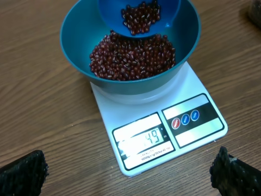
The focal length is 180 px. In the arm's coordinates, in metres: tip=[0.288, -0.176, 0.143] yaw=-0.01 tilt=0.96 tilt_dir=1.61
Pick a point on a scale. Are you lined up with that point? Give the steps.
Scale: pixel (191, 120)
Where the gripper would land if lowered vertically: (140, 180)
Offset right in the image ≈ 0.070 m
Offset up in the image ≈ 0.073 m
Image right, in the arm's axes = (cos(yaw), sin(yaw)) = (cos(-0.01), sin(-0.01)) = (1.000, -0.010)
Image up, in the arm's axes = (-sin(yaw), cos(yaw)) = (0.010, 1.000)
Move = offset right * image right + offset up * image up = 0.070 * (1.000, -0.010) + 0.073 * (0.010, 1.000) = (0.071, 0.072) m
Target = tip + move = (0.288, -0.176) + (0.071, 0.072) = (0.359, -0.104) m
Distance to move = sqrt(0.071^2 + 0.072^2) = 0.101 m
Lined up (within 0.02 m)? 0.101 >= 0.02, so no
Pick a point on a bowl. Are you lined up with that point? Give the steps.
Bowl: pixel (75, 37)
Where the gripper would land if lowered vertically: (140, 180)
Offset right in the image ≈ -0.083 m
Offset up in the image ≈ 0.170 m
Image right, in the arm's axes = (cos(yaw), sin(yaw)) = (cos(-0.01), sin(-0.01)) = (1.000, -0.010)
Image up, in the arm's axes = (-sin(yaw), cos(yaw)) = (0.010, 1.000)
Move = offset right * image right + offset up * image up = -0.083 * (1.000, -0.010) + 0.170 * (0.010, 1.000) = (-0.081, 0.171) m
Target = tip + move = (0.288, -0.176) + (-0.081, 0.171) = (0.207, -0.005) m
Distance to move = sqrt((-0.081)^2 + 0.171^2) = 0.189 m
Lined up (within 0.02 m)? 0.189 >= 0.02, so no
